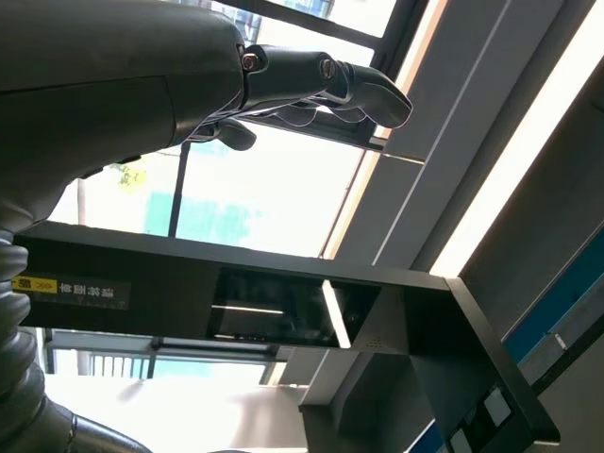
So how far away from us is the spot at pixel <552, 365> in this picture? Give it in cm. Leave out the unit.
199.6
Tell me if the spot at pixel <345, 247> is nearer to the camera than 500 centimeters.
yes
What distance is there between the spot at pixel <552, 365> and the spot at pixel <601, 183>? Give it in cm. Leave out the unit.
94.5
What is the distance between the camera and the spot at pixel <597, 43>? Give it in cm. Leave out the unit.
161.9
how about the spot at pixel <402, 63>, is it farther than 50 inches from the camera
yes
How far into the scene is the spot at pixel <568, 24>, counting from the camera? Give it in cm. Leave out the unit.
237.8
